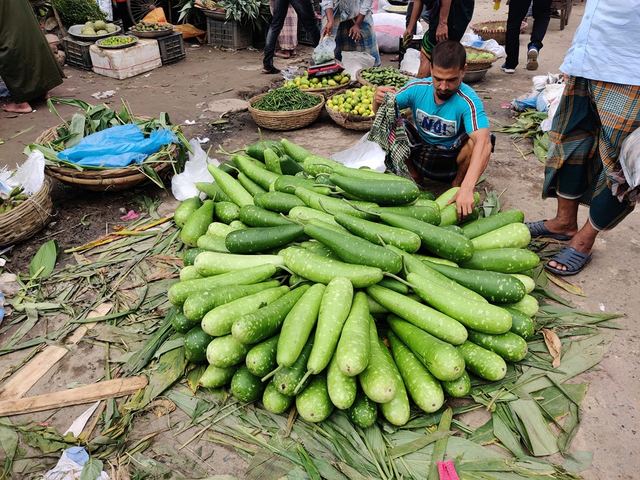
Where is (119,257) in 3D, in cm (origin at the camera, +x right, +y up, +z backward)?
(-173, -15, -357)

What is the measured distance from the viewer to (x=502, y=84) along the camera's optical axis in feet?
24.7

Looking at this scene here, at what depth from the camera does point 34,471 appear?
2089 mm

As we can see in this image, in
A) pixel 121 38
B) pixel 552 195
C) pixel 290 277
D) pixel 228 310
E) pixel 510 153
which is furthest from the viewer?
pixel 121 38

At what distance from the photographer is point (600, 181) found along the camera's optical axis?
3.14 meters

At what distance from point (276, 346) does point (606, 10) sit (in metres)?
2.92

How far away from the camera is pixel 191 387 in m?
2.40

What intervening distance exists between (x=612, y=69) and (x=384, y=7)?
32.9ft

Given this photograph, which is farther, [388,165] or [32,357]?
[388,165]

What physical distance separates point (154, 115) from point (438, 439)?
20.4 ft

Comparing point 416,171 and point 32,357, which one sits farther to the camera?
point 416,171

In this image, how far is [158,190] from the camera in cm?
456

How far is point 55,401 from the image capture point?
7.90 feet

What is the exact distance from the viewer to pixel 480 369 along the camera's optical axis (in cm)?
220

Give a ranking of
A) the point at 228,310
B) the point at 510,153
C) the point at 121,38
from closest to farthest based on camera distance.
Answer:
the point at 228,310, the point at 510,153, the point at 121,38

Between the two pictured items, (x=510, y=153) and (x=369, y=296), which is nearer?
(x=369, y=296)

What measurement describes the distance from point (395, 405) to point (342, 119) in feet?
14.1

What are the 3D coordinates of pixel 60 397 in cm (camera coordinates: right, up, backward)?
(-153, -93, -243)

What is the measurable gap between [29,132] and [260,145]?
4.09 metres

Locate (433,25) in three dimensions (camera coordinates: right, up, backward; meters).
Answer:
(1.65, 3.12, -5.99)

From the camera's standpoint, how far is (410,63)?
7.40m

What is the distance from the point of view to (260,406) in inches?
89.8

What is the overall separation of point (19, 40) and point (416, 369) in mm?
7025
